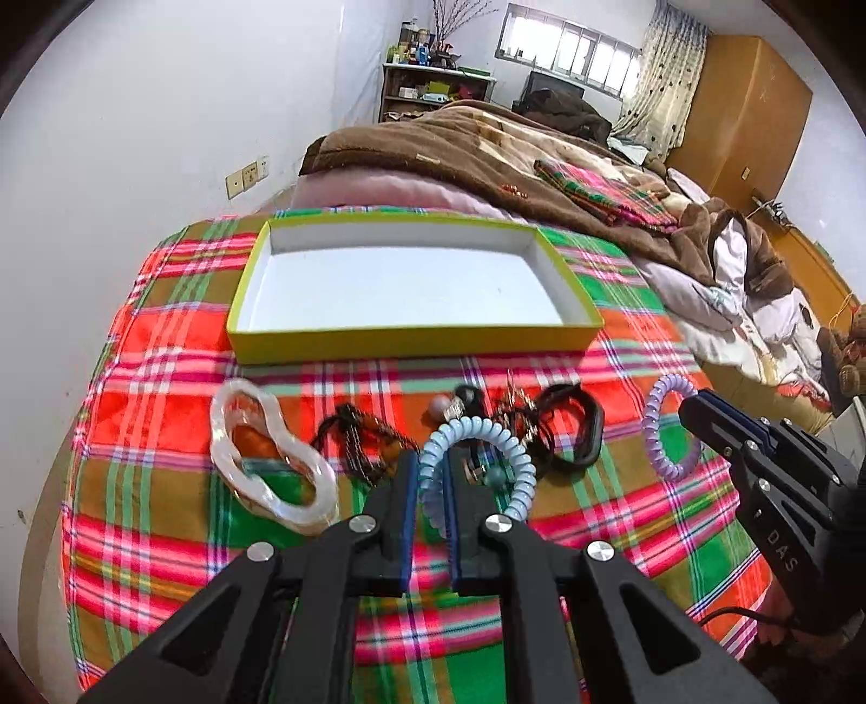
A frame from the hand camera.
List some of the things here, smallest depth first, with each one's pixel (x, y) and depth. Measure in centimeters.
beaded bracelet: [348, 421], 18.5 cm
white box with green rim: [324, 286], 26.1 cm
red plaid cloth: [613, 202], 55.8 cm
brown blanket: [489, 151], 62.7 cm
brown blanket: [562, 111], 154.7 cm

